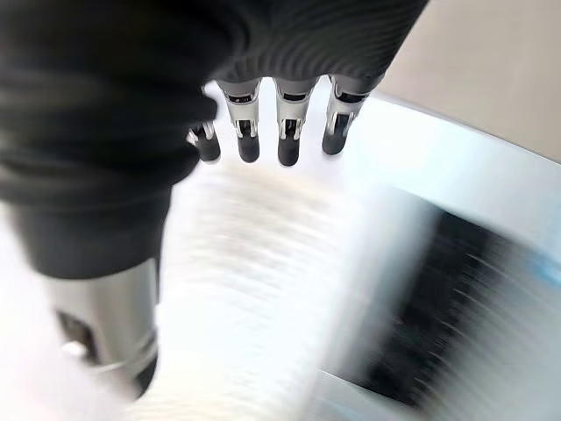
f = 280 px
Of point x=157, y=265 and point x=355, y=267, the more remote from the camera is point x=355, y=267.
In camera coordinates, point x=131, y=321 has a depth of seven centimetres.
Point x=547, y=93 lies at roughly twenty centimetres from the camera.
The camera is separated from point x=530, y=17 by nineteen centimetres.
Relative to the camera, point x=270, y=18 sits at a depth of six centimetres.
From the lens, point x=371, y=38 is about seven centimetres away.
